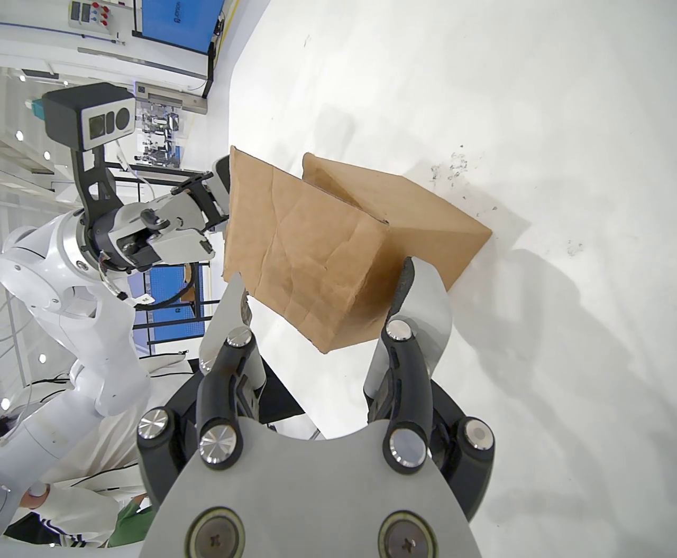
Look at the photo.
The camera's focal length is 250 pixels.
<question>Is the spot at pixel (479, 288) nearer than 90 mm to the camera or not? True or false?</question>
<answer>false</answer>
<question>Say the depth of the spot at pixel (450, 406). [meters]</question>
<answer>Looks like 0.07 m.</answer>
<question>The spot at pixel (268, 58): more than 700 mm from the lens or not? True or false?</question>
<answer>false</answer>
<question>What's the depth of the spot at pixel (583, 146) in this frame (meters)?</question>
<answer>Around 0.10 m.</answer>
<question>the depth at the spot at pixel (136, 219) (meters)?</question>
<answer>The depth is 0.20 m.</answer>
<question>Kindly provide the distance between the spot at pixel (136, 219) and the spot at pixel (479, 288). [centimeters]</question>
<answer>It's about 25 cm.</answer>
